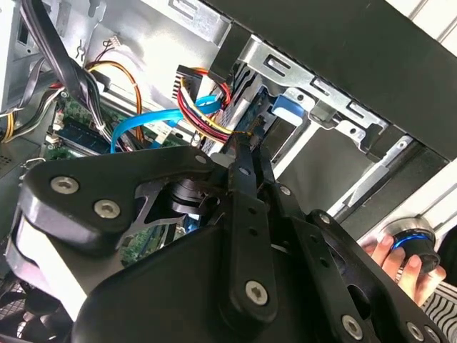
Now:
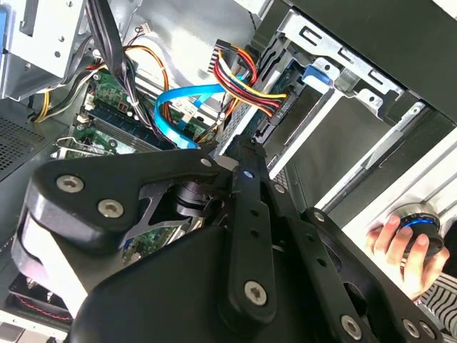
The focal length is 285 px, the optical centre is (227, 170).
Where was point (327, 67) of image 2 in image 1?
[300, 97]
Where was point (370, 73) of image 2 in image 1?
[349, 106]
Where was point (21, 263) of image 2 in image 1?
on the gripper
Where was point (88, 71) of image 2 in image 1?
[53, 90]
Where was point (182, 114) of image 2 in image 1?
[155, 135]
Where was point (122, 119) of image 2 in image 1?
[94, 138]
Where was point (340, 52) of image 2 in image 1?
[312, 83]
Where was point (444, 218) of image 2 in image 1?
[440, 232]
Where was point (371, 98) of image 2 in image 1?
[352, 130]
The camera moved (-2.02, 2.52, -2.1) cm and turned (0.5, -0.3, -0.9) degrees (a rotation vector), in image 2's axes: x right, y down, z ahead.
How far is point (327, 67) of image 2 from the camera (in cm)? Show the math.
In image 1: (300, 97)
Lens distortion: small
Corrected for the turn = (300, 97) rotated by (-0.5, 0.3, 0.9) degrees = (303, 101)
Shift in y = 101 - 67 = 34 px
Pixels from centre = 101 - 170 = -69 px
Depth = (focal length * move down - pixels from centre * move ahead) / shift = (285 * 2.52 - (-69) * (-2.1)) / 34 = (718.2 - 144.9) / 34 = 573.3 / 34 = 16.9 cm
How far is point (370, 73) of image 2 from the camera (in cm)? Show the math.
In image 1: (349, 106)
Lens distortion: small
Corrected for the turn = (349, 106) rotated by (-0.5, 0.3, 0.9) degrees = (352, 110)
Shift in y = 110 - 73 = 37 px
Pixels from centre = 110 - 170 = -60 px
Depth = (focal length * move down - pixels from centre * move ahead) / shift = (285 * 2.52 - (-60) * (-2.1)) / 37 = (718.2 - 126) / 37 = 592.2 / 37 = 16.0 cm
